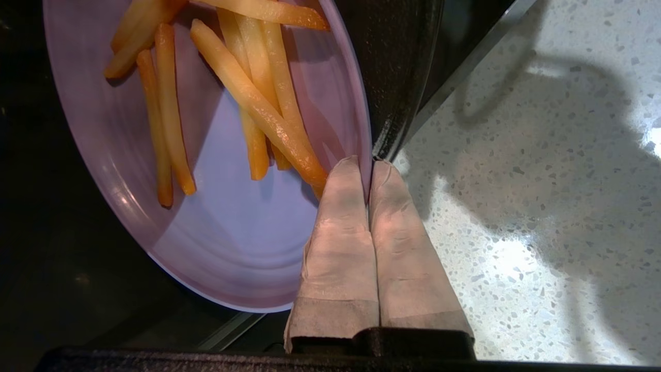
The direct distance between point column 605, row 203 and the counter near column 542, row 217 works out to 3 cm.
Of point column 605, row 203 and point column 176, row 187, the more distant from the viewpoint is point column 176, row 187.
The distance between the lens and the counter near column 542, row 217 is 18 cm.
